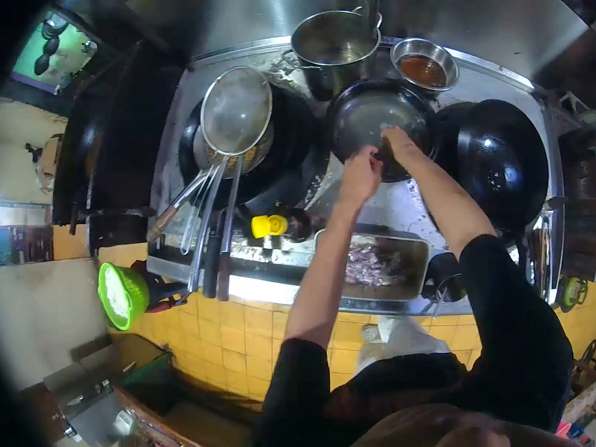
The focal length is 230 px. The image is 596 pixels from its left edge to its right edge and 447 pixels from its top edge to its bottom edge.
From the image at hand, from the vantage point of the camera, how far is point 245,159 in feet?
2.056

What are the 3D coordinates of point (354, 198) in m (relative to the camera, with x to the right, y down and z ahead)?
(0.094, -0.041, 0.374)

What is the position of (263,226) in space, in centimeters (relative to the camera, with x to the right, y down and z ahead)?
(-5.0, 0.4, 32.9)

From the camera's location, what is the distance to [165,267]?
27.25 inches

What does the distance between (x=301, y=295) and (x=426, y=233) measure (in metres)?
0.403

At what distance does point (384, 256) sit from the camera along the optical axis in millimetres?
563

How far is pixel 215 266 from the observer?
532 millimetres

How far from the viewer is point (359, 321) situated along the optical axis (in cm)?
119.9

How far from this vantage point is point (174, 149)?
73.9 centimetres

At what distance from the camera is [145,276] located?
1.017 meters

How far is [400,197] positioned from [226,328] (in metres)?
1.420

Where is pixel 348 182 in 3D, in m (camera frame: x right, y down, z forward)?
(0.087, -0.072, 0.391)

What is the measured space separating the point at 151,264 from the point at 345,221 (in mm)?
732

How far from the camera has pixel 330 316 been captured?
340 mm

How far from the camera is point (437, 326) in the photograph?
1117mm

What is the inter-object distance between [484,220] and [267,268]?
1.897 ft

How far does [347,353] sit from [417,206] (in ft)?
3.510

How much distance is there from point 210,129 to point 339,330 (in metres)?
1.238
